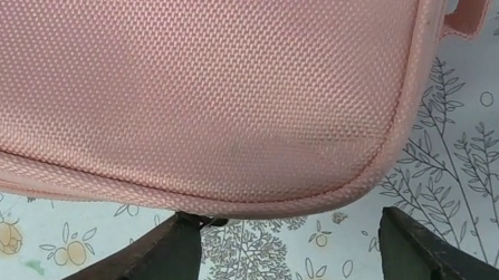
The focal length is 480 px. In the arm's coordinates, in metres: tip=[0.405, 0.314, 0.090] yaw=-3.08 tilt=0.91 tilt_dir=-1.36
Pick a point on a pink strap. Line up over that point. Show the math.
Pink strap: at (463, 22)
Going straight down, the gripper lands at: (289, 218)
Error right in the picture ≈ 0.062 m
Error up in the picture ≈ 0.073 m
Picture right, in the arm's axes = (cos(yaw), sin(yaw)) = (cos(-3.08), sin(-3.08)) = (-0.998, -0.062)
Picture up, in the arm's axes = (-sin(yaw), cos(yaw)) = (0.062, -0.998)
Move = error right × picture right + error up × picture up = 0.062 × (-0.998, -0.062) + 0.073 × (0.062, -0.998) = (-0.057, -0.077) m
Target = tip + move = (0.405, 0.314) + (-0.057, -0.077) = (0.348, 0.237) m
Length of the move = √((-0.057)² + (-0.077)²) = 0.096 m
Lined up to begin with (within 0.02 m)? 0.096 ≥ 0.02, so no
